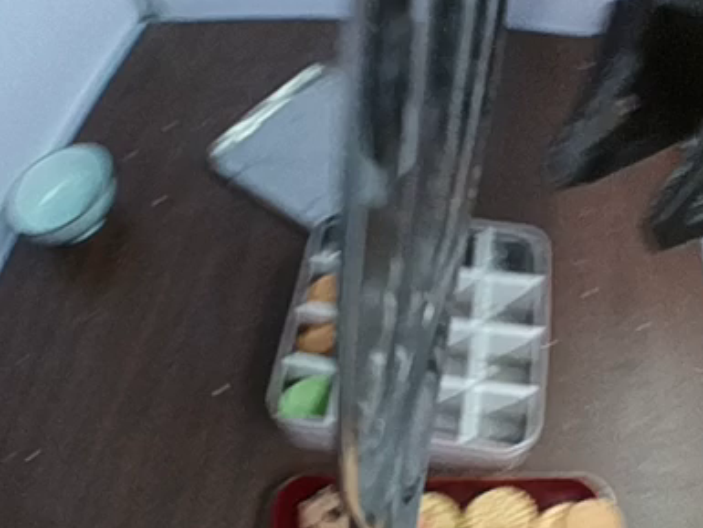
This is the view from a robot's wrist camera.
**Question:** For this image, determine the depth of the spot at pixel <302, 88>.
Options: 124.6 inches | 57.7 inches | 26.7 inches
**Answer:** 26.7 inches

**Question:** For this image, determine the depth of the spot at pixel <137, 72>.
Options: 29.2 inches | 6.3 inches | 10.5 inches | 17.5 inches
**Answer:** 29.2 inches

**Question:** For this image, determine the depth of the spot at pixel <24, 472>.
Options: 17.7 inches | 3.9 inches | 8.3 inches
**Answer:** 17.7 inches

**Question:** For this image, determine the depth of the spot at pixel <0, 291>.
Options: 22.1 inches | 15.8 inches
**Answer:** 22.1 inches

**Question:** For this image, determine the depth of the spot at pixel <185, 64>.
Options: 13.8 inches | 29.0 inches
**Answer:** 29.0 inches

